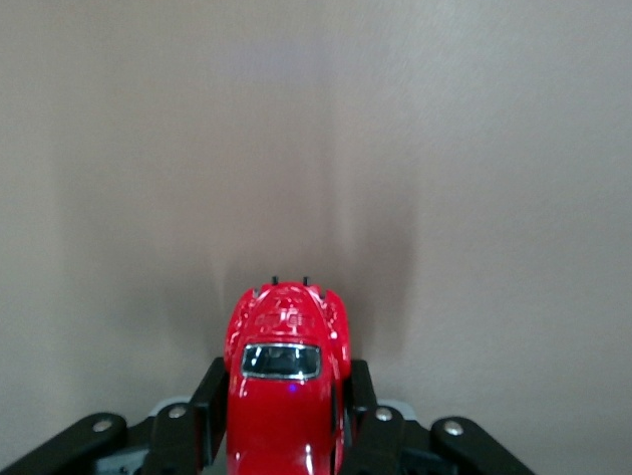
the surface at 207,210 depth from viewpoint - 6.0 inches
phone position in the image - Phone not visible
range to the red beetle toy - 5.0 inches
